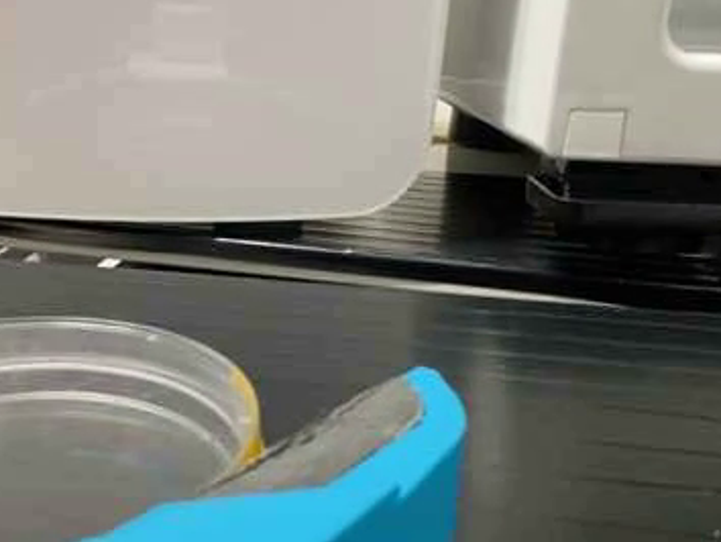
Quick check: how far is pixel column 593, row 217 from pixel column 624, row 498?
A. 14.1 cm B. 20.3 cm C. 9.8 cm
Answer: A. 14.1 cm
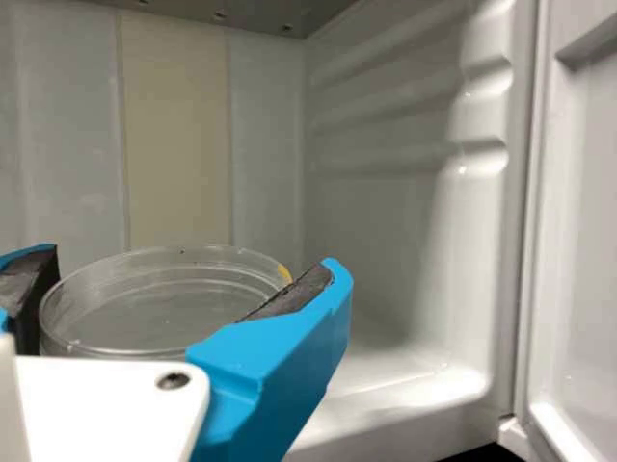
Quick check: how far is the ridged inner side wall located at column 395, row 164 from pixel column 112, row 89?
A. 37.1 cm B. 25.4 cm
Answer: B. 25.4 cm
